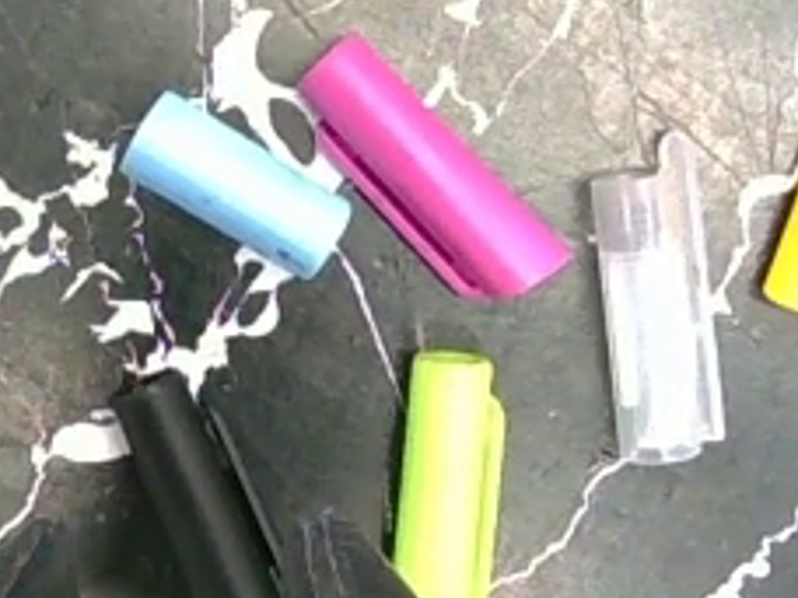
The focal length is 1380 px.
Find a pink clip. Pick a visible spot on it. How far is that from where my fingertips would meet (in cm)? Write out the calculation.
Where the fingertips would meet: pixel (176, 546), depth ~ 14.9 cm
Pink clip: pixel (414, 169), depth ~ 18.0 cm
Forward = object depth - fingertip depth = 18.0 - 14.9 = 3.1 cm
Right of the fingertips ~ 2.9 cm
Down from the fingertips ~ -4.6 cm
Total distance = sqrt(forward**2 + right**2 + down**2) = sqrt(3.1**2 + 2.9**2 + (-4.6)**2) = 6.3 cm
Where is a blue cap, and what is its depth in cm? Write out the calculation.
Position in the image: (190, 159)
Edge pixels: (141, 129), (338, 242)
Size in the image = sqrt((338 - 141)**2 + (242 - 129)**2) = 227 px
Actual size ~ 3.0 cm
Depth = focal length * actual size / size in the image = 1380 * 3.0 / 227 = 18.2 cm
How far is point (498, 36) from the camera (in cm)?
18.7
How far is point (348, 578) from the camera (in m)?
0.120
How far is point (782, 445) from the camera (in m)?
0.198
